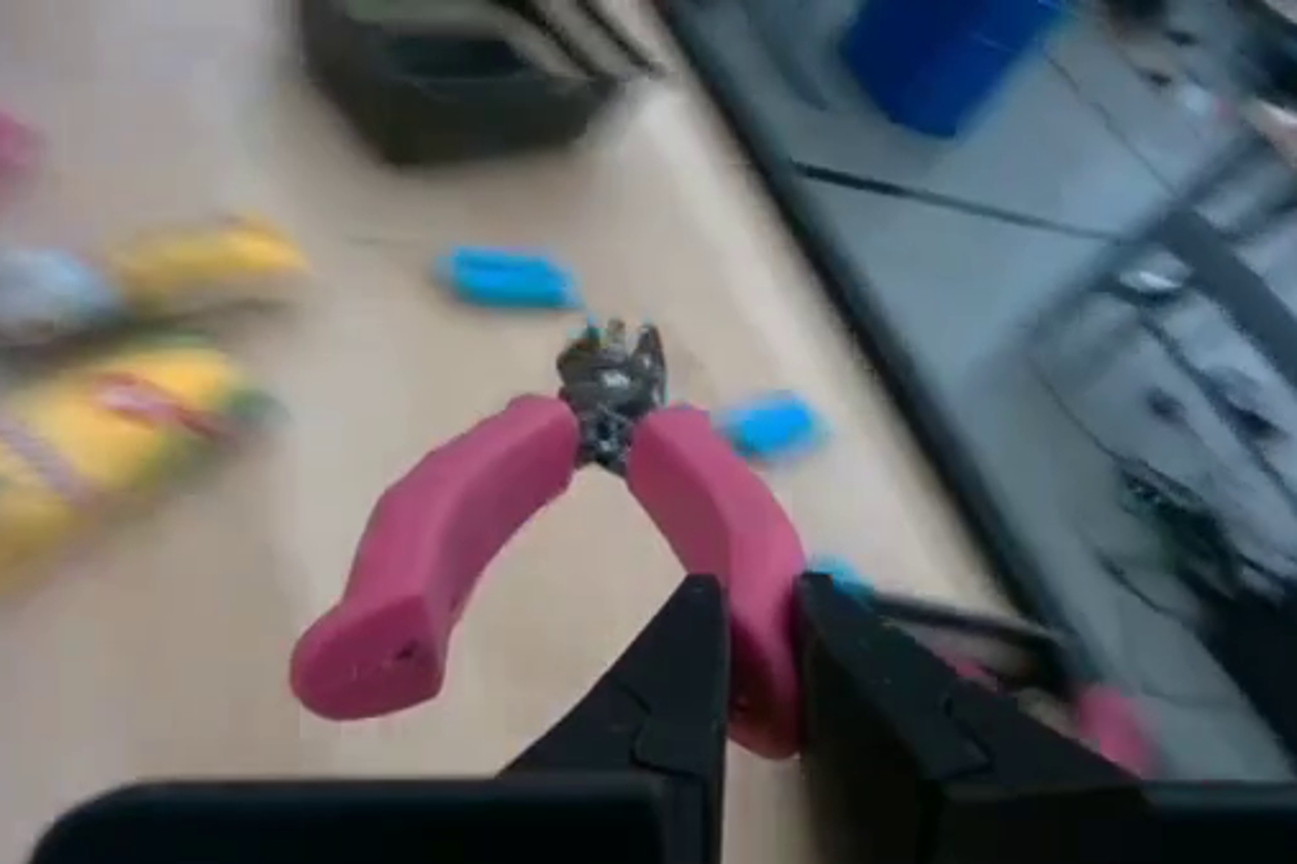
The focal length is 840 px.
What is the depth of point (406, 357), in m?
0.31
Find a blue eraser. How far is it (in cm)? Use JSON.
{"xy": [495, 278], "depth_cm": 33.7}
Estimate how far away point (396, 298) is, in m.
0.32
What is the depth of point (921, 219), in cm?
279.1
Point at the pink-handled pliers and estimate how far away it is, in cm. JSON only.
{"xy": [370, 655], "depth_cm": 10.3}
